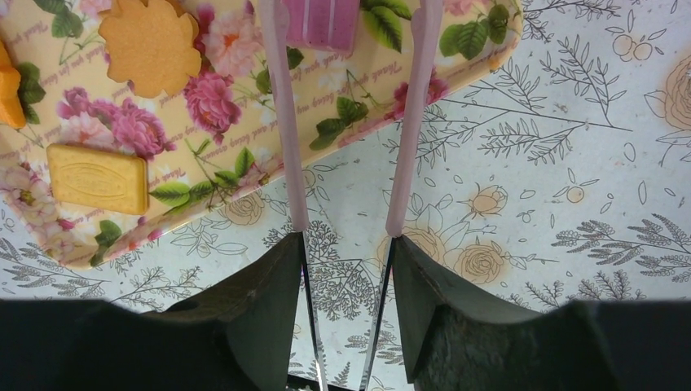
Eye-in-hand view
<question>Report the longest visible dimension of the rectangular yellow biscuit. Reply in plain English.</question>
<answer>Physically, the rectangular yellow biscuit is about 5.6 centimetres in length.</answer>
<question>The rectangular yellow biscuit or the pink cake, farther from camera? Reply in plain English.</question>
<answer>In terms of distance to the camera, between the rectangular yellow biscuit and the pink cake the larger belongs to the rectangular yellow biscuit.</answer>
